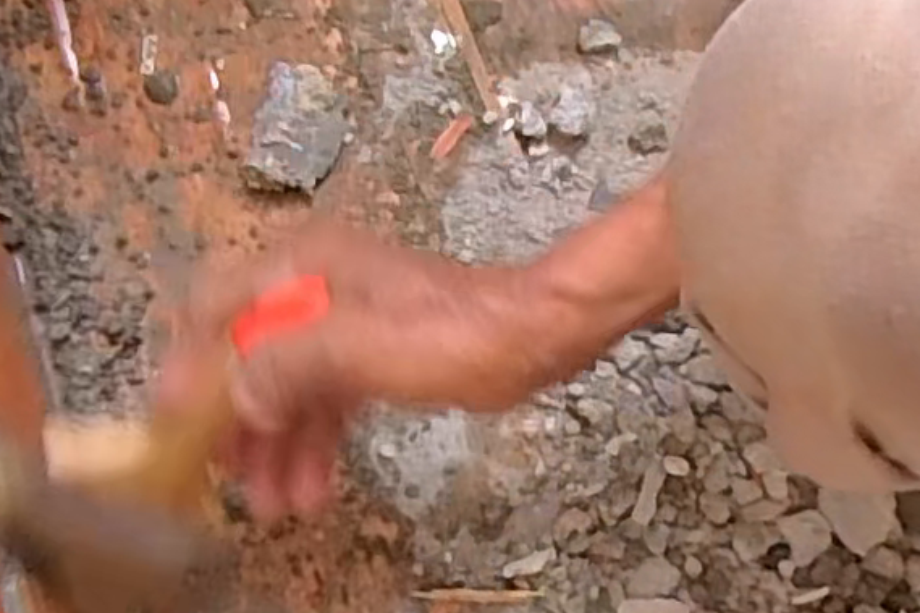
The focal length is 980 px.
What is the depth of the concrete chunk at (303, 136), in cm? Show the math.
Opposite edges: (298, 64), (298, 194)
Physical size ≈ 6.6 cm
Size in pixels = 194 − 64 = 130 px
Depth = focal length × physical size ÷ size in pixels = 980 × 6.6 ÷ 130 = 49.8 cm
